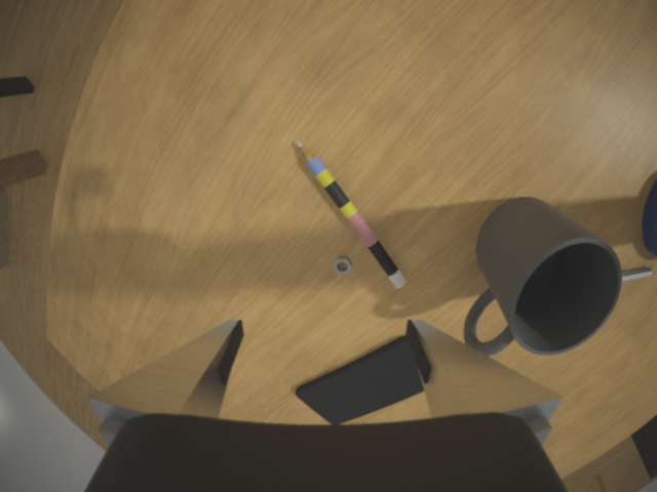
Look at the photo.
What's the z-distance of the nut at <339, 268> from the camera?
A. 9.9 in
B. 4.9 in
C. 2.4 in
A
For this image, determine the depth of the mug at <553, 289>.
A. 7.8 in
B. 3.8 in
A
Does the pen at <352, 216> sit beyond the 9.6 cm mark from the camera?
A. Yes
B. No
A
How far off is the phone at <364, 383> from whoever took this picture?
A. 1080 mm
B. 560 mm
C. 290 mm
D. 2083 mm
C
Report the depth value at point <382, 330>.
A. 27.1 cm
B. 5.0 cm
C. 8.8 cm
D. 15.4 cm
A
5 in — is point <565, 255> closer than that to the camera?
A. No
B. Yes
A
